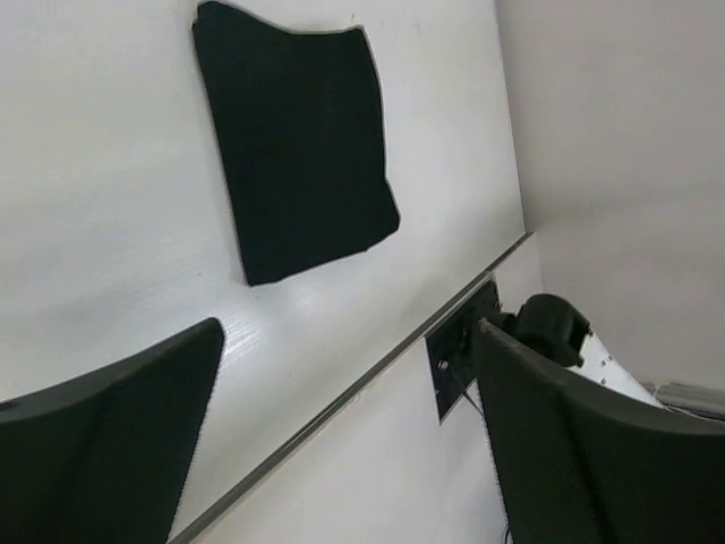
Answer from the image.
Left or right of the claw is the grey strip at (283, 452)?
=> left
If the gripper moves 1.9 centimeters in the direction it points, is it still short of the grey strip at (283, 452), or not? True or false?
=> true
